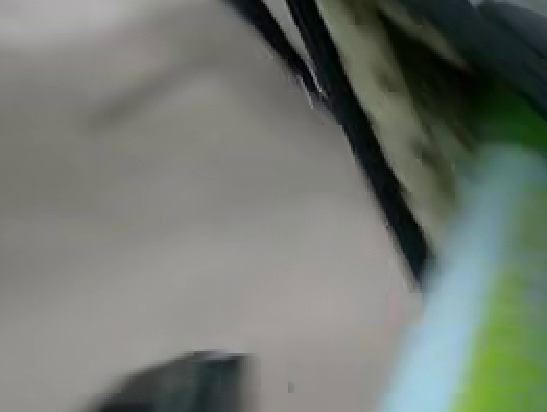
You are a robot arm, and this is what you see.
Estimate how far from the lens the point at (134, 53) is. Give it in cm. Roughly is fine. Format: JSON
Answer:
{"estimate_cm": 29}
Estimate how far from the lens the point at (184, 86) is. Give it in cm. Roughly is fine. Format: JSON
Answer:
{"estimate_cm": 27}
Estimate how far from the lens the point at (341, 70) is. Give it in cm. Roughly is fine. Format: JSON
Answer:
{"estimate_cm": 13}
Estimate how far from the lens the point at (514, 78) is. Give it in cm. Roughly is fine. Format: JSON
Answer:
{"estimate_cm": 10}
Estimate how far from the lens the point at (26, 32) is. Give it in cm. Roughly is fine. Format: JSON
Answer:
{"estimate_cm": 32}
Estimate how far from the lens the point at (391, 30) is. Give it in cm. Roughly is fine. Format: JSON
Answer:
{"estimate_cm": 13}
